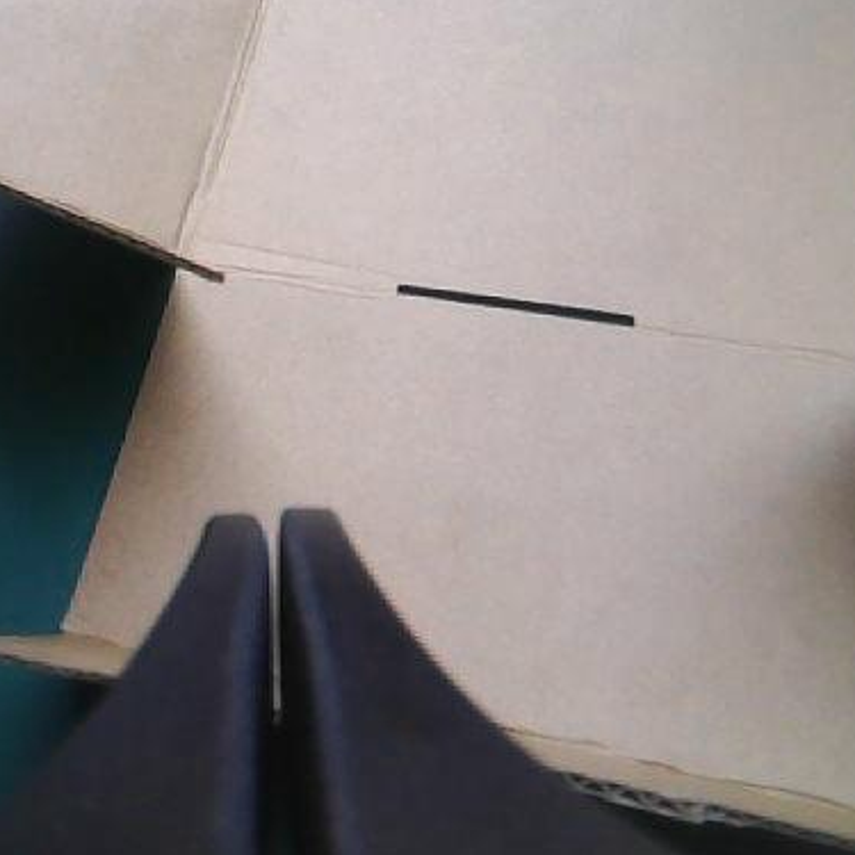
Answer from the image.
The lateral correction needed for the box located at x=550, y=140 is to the right.
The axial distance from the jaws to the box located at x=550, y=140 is 8in.
